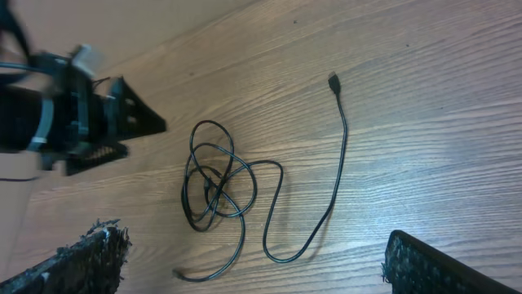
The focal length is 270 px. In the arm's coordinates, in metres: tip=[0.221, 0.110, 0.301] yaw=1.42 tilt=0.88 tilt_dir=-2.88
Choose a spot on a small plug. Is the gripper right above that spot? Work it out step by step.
Small plug: at (334, 82)
Going straight down, the gripper lands at: (359, 243)
Offset right in the picture ≈ -0.011 m
Offset up in the picture ≈ 0.259 m
Picture right, in the arm's axes = (cos(yaw), sin(yaw)) = (cos(1.42), sin(1.42)) = (0.150, 0.989)
Picture up, in the arm's axes = (-sin(yaw), cos(yaw)) = (-0.989, 0.150)
Move = offset right * picture right + offset up * picture up = -0.011 * (0.150, 0.989) + 0.259 * (-0.989, 0.150) = (-0.258, 0.028) m
Goal = tip + move = (0.221, 0.110) + (-0.258, 0.028) = (-0.037, 0.138) m
Distance to move = sqrt((-0.258)^2 + 0.028^2) = 0.260 m
Lined up (within 0.02 m)? 0.260 >= 0.02, so no
